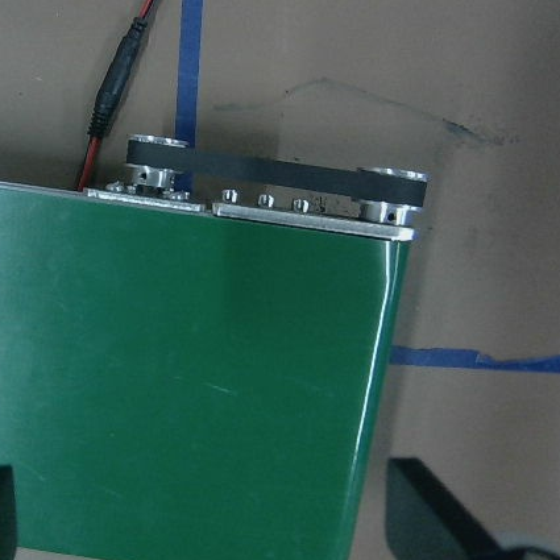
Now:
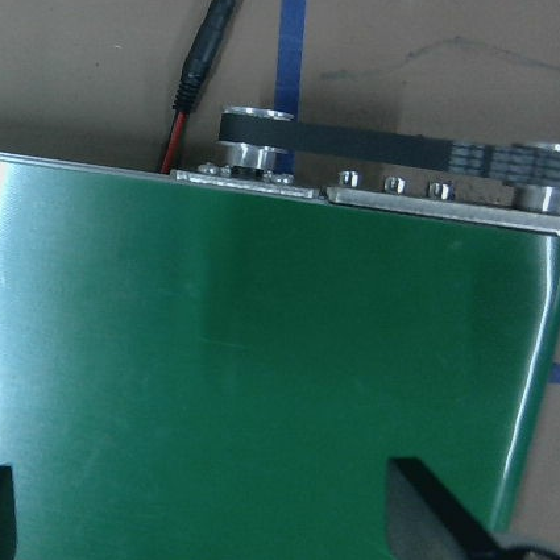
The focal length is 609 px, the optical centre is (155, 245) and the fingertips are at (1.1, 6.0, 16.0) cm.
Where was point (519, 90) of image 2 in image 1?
[374, 122]
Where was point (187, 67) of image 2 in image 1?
[100, 99]
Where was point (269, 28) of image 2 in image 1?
[169, 66]
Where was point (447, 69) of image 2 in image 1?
[316, 104]
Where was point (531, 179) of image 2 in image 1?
[372, 196]
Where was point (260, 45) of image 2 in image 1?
[162, 80]
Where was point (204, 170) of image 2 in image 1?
[112, 188]
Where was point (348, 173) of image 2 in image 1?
[229, 191]
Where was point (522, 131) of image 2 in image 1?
[374, 156]
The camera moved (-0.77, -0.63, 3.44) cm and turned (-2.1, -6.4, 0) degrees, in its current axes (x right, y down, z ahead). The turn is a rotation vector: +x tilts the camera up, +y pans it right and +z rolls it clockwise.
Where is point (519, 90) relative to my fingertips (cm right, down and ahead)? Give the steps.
Match in image 1: (374, 122)
Lens distortion: small
Without the rotation = (374, 122) rotated by (2.1, 6.4, 0) degrees = (457, 92)
Disparity in x = 457 - 519 = -62 px
Pixels from centre = 457 - 155 = 302 px
Depth = (focal length * move right - pixels from centre * move ahead) / disparity = (609 * (-0.77) - 302 * 3.44) / (-62) = (-468.93 - 1038.88) / (-62) = -1507.81 / (-62) = 24.3 cm
Right of the camera = (x - centre x) * depth / focal length = (519 - 155) * 24.3 / 609 = 14.5 cm
Down from the camera = (y - centre y) * depth / focal length = (90 - 245) * 24.3 / 609 = -6.2 cm
From the fingertips = (right, down, depth) - fingertips = (14.5, -6.2, 24.3) - (1.1, 6.0, 16.0) = (13.4, -12.2, 8.3) cm
Is that point where the fingertips would close? no
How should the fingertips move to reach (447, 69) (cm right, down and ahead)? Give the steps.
Match in image 1: (316, 104)
Lens distortion: small
Without the rotation = (316, 104) rotated by (2.1, 6.4, 0) degrees = (393, 75)
Disparity in x = 393 - 447 = -54 px
Pixels from centre = 393 - 155 = 238 px
Depth = (focal length * move right - pixels from centre * move ahead) / disparity = (609 * (-0.77) - 238 * 3.44) / (-54) = (-468.93 - 818.72) / (-54) = -1287.65 / (-54) = 23.8 cm
Right of the camera = (x - centre x) * depth / focal length = (447 - 155) * 23.8 / 609 = 11.4 cm
Down from the camera = (y - centre y) * depth / focal length = (69 - 245) * 23.8 / 609 = -6.9 cm
From the fingertips = (right, down, depth) - fingertips = (11.4, -6.9, 23.8) - (1.1, 6.0, 16.0) = (10.3, -12.9, 7.8) cm
Is that point where the fingertips would close? no
